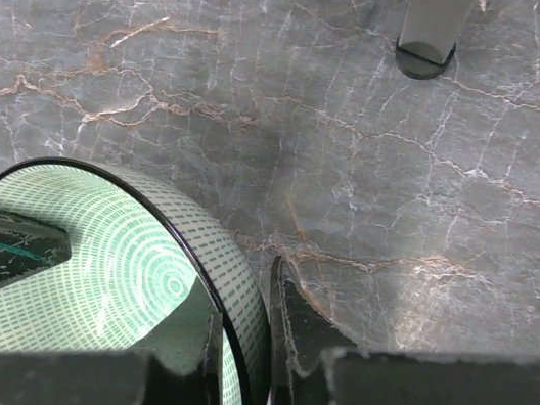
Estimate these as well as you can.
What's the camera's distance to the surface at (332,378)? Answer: 40 mm
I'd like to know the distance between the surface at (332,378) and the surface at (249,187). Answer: 166 mm
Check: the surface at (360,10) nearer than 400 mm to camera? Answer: Yes
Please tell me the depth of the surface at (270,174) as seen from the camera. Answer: 202 mm
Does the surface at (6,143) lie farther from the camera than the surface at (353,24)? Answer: Yes
